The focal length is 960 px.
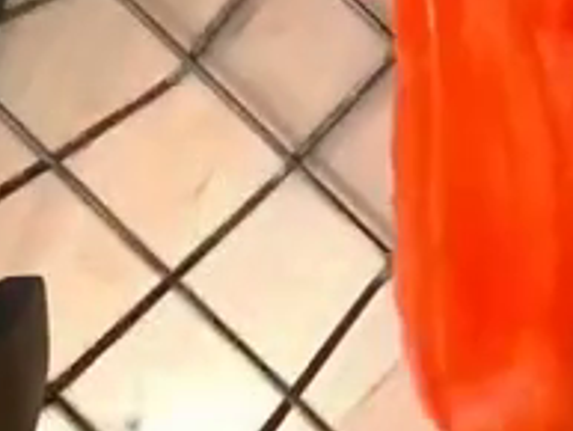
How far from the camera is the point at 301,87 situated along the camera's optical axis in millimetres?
164

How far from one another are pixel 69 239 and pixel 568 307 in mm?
109

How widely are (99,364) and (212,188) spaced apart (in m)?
0.053

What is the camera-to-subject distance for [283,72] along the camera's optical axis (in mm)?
165

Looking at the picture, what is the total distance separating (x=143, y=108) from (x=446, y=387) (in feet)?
0.260

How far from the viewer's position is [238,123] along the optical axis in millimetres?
171

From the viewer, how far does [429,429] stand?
181mm

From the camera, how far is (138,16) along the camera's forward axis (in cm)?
17.0

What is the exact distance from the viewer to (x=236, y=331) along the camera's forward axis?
188 millimetres

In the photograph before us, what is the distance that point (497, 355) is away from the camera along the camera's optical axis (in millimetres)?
127

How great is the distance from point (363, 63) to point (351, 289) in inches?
1.64

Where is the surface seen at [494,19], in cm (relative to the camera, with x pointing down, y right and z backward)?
(-2.4, 2.5, -11.5)

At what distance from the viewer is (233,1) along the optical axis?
162mm

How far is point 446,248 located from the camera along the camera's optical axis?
0.412 feet

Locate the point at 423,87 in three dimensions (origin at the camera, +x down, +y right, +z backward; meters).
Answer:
(-0.016, 0.017, -0.122)

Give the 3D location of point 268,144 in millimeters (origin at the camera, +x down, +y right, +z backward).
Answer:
(-13, -3, -169)
